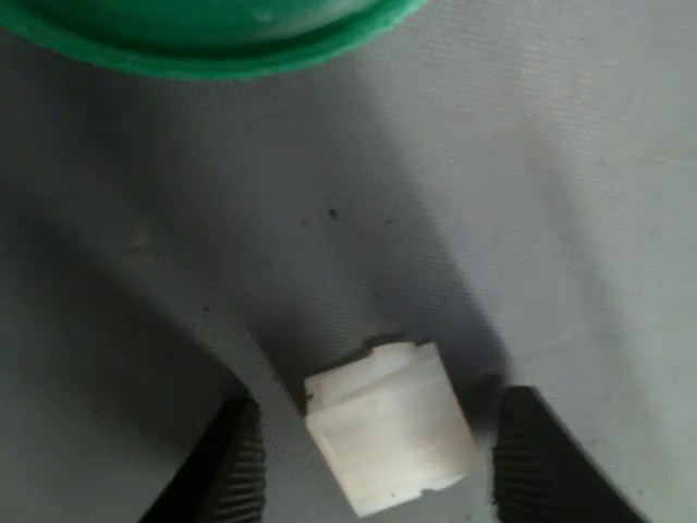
The range from the camera to the white terminal at pixel (x=388, y=424) is 0.116 m.
The distance separating the spot at (x=642, y=95) and the white terminal at pixel (x=388, y=424) is roughly 0.067 m.
Depth comparison of the spot at (x=281, y=398) and the spot at (x=278, y=63): the farther is the spot at (x=281, y=398).
Seen from the camera, the spot at (x=145, y=219) lies at a depth of 0.101 m.
The spot at (x=642, y=95) lies at roughly 0.102 m from the camera.
In this image, the depth of the spot at (x=48, y=434) is roughly 0.115 m.
